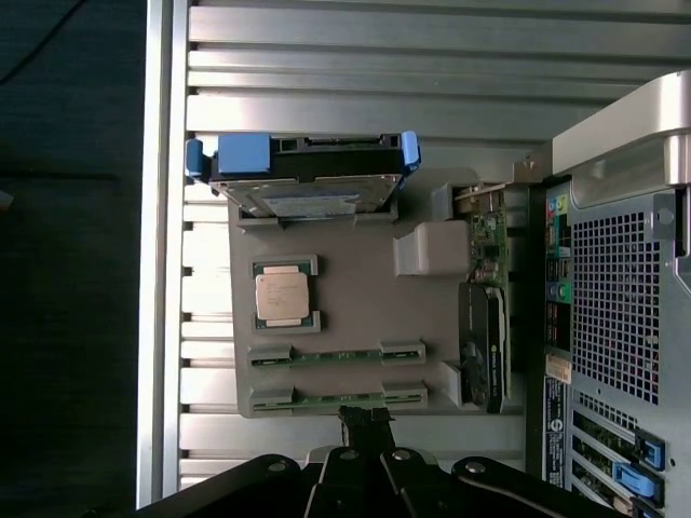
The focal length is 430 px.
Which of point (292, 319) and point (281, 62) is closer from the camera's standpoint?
point (292, 319)

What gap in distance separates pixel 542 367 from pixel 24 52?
1600 mm

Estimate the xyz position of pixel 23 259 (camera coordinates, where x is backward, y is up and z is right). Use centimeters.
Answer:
(-121.9, 1.3, -93.2)

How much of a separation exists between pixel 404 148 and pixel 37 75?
4.864 ft

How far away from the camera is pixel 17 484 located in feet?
3.95

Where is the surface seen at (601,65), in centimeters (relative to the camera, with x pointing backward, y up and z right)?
(-38.4, 18.2, 23.5)

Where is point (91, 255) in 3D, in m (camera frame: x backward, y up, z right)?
(-1.218, 0.025, -0.732)

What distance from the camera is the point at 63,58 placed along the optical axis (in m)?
1.25

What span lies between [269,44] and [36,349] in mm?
1250

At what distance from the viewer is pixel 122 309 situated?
3.978ft

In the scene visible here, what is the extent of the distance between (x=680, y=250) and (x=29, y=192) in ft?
4.92

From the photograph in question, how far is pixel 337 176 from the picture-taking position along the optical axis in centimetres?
22.0

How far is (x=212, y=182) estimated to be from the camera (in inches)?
8.58

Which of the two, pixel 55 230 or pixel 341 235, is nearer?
pixel 341 235

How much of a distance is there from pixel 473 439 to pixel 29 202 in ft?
4.53

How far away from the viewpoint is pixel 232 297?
366mm

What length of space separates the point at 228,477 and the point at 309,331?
0.26 m

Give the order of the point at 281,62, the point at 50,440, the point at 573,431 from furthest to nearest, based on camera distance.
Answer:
the point at 50,440 → the point at 281,62 → the point at 573,431

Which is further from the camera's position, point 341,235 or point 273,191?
point 341,235

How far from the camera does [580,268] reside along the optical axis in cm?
31.3

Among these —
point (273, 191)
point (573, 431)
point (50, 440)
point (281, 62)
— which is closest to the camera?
point (273, 191)

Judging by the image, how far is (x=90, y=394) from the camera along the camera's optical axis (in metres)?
1.21

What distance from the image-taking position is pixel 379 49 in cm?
38.1
